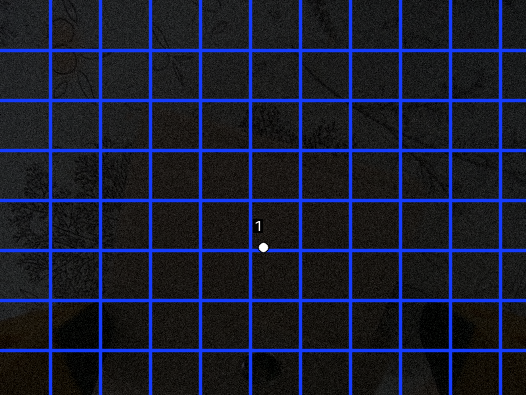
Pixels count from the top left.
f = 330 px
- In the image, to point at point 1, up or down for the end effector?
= up
